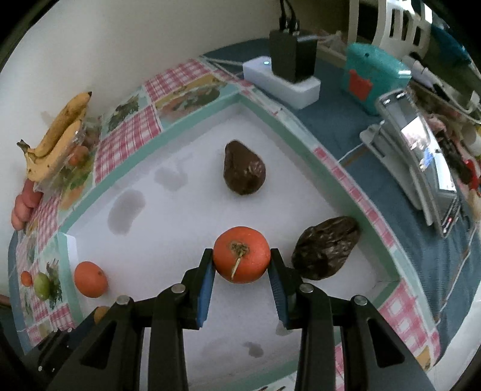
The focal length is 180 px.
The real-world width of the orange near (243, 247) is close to 34 mm.
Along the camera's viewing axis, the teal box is 149 mm out.
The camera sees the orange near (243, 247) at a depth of 103 mm.
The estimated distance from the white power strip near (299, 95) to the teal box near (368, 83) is 98 mm.
